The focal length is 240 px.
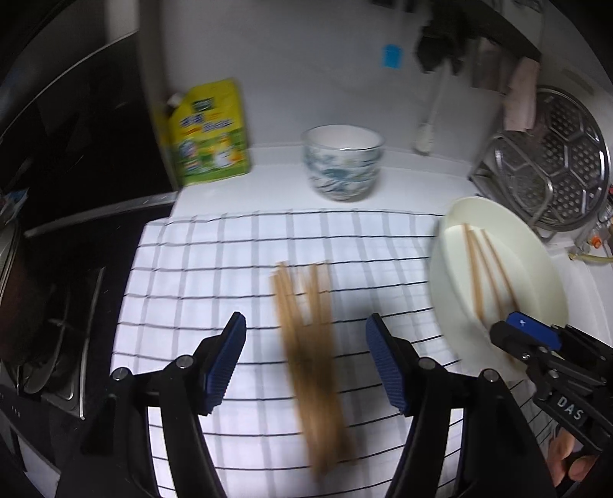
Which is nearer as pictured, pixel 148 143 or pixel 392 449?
pixel 392 449

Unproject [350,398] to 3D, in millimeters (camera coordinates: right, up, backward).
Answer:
(46, -145, -206)

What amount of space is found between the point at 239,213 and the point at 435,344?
1.041 ft

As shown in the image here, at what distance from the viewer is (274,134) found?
382 millimetres

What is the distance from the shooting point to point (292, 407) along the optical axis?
0.652 feet

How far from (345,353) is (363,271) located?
0.109 meters

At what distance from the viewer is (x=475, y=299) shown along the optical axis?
253 mm

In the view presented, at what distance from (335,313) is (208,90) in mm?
388

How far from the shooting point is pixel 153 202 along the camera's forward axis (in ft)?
1.140

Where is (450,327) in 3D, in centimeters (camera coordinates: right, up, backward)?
(16.2, -7.9, -21.9)

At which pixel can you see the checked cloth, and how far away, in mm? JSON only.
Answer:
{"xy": [210, 268], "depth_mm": 280}

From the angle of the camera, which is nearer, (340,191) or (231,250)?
(231,250)

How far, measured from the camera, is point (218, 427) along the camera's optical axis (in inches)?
6.97

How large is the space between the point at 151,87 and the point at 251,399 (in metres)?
0.417

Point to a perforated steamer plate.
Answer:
(555, 161)

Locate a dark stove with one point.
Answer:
(57, 306)

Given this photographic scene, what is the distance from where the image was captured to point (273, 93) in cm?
31.8

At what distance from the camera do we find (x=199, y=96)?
0.951ft

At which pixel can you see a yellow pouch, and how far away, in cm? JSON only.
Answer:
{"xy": [208, 134], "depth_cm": 33.4}

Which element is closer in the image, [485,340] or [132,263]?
[485,340]

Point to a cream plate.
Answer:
(536,268)

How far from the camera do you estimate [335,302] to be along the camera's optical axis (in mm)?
269
